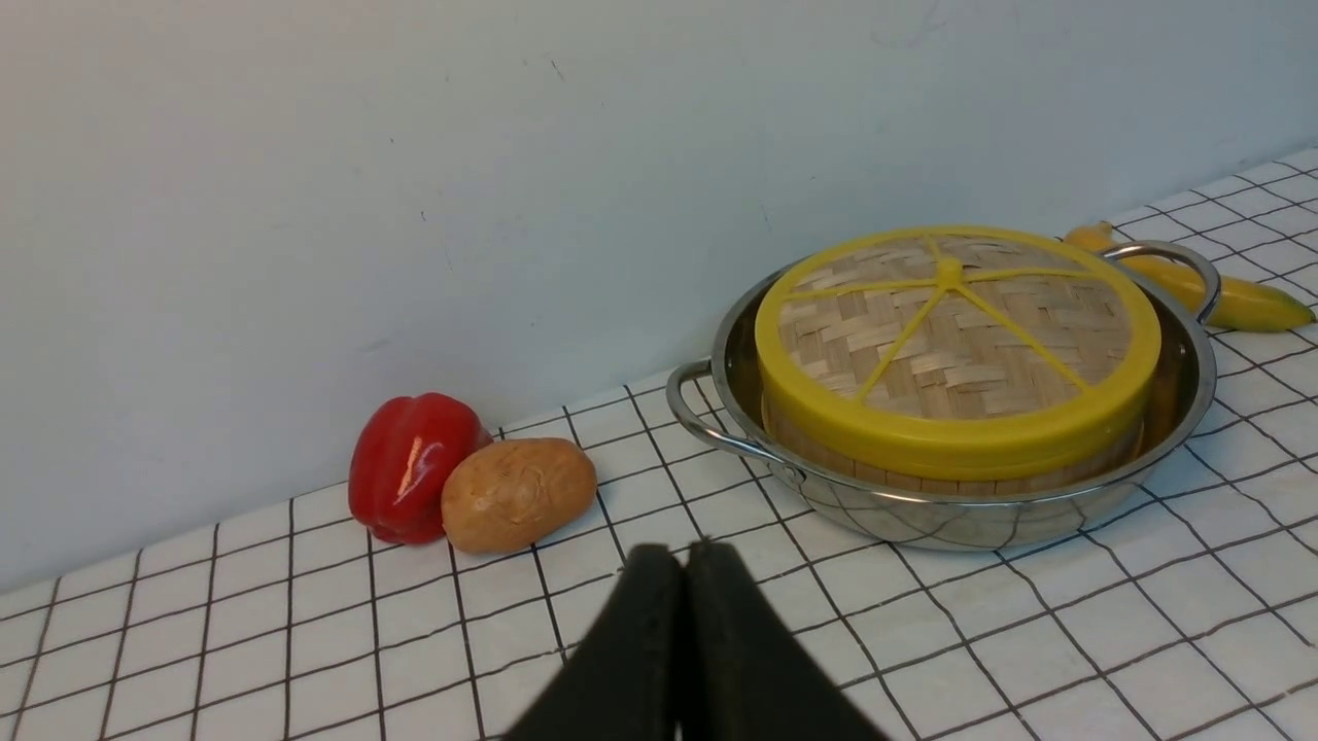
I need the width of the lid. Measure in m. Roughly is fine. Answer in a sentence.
I'd estimate 0.20 meters.
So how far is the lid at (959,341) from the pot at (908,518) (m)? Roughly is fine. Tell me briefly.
approx 0.10 meters
